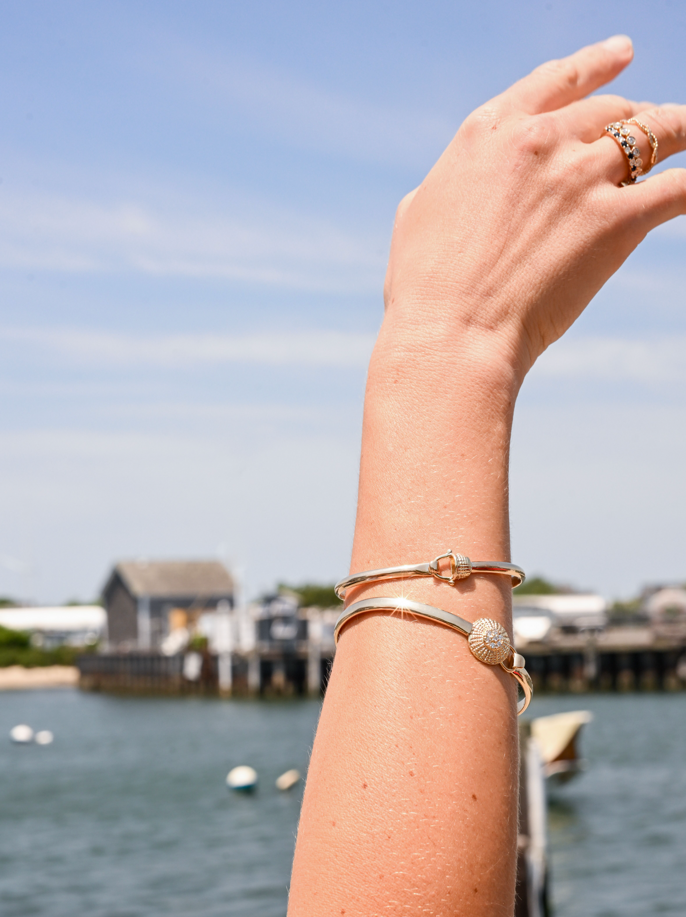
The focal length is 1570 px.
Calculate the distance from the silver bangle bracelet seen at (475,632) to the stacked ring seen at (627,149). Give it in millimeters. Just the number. 182
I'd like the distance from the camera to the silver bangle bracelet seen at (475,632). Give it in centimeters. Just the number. 50.7
